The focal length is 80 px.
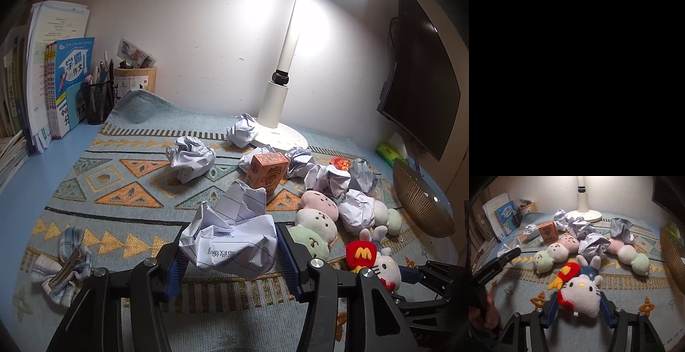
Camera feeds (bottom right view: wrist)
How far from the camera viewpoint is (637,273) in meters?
0.13

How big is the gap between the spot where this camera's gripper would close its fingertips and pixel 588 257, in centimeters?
6.5

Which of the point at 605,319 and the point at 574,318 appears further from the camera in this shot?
the point at 574,318

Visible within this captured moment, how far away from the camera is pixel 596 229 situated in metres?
0.24

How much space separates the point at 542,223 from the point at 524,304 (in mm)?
353

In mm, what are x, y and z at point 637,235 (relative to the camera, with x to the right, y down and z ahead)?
(214, -133, 220)

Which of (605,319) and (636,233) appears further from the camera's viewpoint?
(636,233)

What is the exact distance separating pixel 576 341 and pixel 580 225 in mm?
208

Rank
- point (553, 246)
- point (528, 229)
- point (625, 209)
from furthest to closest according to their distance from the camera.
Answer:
point (625, 209)
point (528, 229)
point (553, 246)

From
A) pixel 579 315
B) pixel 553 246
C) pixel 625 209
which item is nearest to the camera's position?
pixel 579 315

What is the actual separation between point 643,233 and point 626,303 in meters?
0.30

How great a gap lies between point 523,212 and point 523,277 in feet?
1.27

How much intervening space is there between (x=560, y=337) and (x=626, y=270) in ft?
0.57

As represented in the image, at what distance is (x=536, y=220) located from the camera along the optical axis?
1.161ft

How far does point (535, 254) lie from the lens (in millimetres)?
156

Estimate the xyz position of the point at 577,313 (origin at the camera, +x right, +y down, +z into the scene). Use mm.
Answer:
(0, 52, 97)

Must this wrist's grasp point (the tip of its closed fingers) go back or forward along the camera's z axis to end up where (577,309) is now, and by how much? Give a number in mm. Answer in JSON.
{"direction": "back", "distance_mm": 36}

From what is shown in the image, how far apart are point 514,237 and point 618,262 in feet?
1.51

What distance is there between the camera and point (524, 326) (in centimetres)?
6.0

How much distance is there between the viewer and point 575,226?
15.9 centimetres

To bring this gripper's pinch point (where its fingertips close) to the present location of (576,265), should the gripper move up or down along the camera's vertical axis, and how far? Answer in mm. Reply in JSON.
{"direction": "up", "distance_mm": 46}

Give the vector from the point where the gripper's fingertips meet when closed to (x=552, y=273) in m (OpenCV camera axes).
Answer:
(-0.052, -0.034, 0.032)

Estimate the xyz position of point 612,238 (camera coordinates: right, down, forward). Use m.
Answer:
(0.077, -0.076, 0.163)

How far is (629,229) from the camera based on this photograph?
23.8cm

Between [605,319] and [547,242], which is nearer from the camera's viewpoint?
[605,319]

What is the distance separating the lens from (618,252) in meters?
0.15

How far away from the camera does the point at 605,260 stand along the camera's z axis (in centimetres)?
16.8
